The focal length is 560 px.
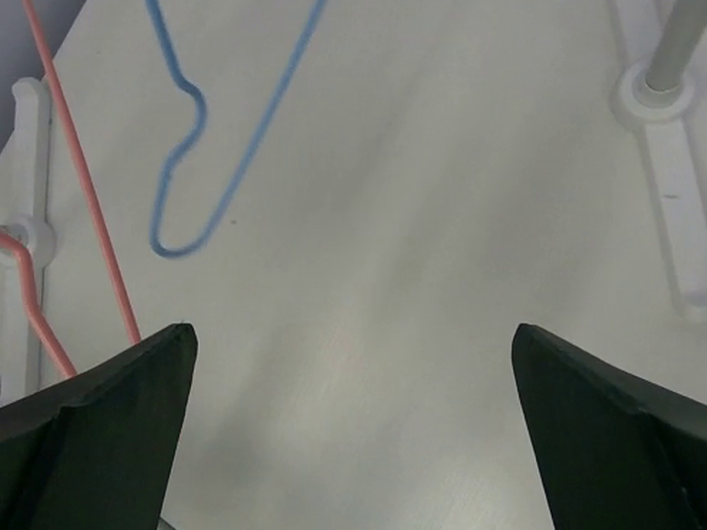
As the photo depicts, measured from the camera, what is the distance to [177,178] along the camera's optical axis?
58.1 cm

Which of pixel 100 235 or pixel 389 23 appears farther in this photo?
pixel 100 235

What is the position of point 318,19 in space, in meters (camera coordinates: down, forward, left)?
(-0.248, 0.561, 0.035)

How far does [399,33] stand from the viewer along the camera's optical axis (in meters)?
0.537

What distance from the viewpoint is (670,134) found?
17.29 inches

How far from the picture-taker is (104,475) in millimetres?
99

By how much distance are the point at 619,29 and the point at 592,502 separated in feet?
1.583

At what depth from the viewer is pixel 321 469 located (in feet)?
1.623

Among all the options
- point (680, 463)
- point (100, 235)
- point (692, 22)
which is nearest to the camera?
point (680, 463)

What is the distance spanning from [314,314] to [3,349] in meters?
0.343

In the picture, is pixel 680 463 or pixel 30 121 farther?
pixel 30 121

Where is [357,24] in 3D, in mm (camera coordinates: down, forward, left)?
(-238, 551, -4)

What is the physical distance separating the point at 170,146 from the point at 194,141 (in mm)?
30

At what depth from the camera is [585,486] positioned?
105 mm

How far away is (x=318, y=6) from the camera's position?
1.837ft

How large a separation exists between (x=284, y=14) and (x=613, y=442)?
1.885 ft

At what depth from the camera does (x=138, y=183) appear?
593 mm

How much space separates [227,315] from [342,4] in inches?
13.00

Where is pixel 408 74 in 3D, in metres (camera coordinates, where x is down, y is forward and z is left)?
(-0.181, 0.528, -0.052)

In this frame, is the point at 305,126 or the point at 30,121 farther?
the point at 30,121

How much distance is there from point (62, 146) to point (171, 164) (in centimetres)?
15.2

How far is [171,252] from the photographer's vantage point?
568 millimetres

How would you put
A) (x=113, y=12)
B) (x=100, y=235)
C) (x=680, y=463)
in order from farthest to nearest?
(x=113, y=12) → (x=100, y=235) → (x=680, y=463)
